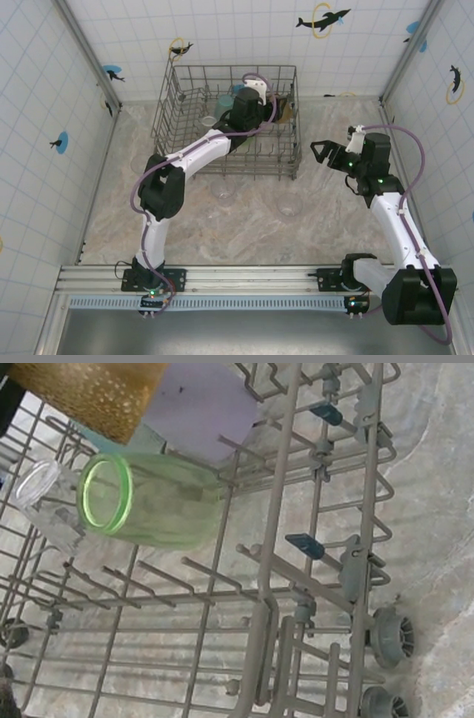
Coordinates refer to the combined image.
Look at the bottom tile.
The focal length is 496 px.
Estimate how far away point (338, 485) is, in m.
0.394
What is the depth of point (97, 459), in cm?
38.2
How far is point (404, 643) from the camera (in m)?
0.294
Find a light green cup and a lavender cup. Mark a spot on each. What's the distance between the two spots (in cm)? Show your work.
Light green cup: at (155, 495), depth ≈ 37.9 cm
Lavender cup: at (206, 402), depth ≈ 39.0 cm
Gap across the image ≈ 8.3 cm
Depth gap = 39.0 - 37.9 = 1.1 cm
Total distance = √(gap across the image² + depth gap²) = √(8.3² + 1.1²) = 8.4 cm
